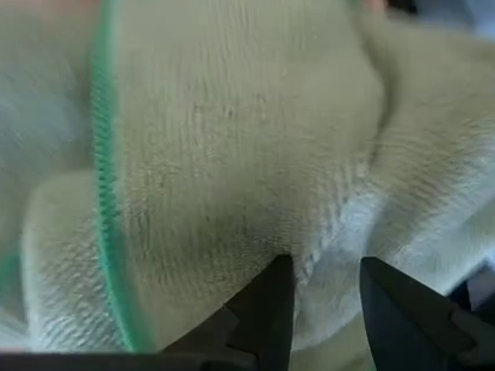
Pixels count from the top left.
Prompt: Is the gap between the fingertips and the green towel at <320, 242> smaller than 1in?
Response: Yes

